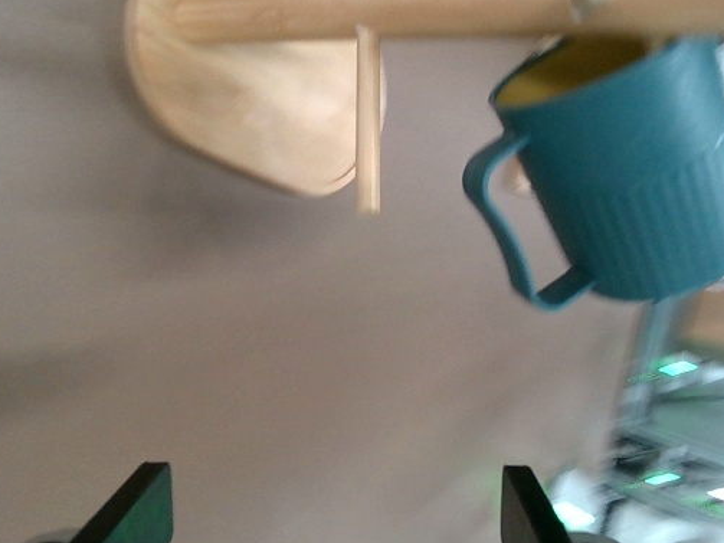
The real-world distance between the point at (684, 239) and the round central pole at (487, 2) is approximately 4.4 in.
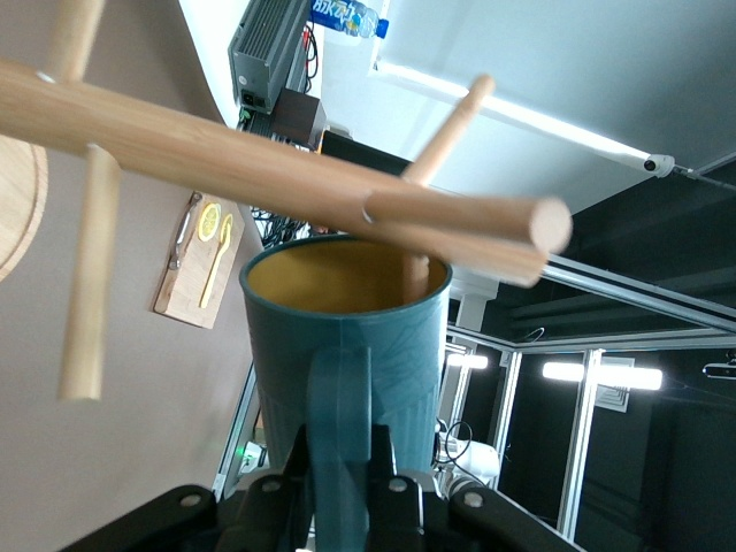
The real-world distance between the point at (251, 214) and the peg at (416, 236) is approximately 38.3 in.
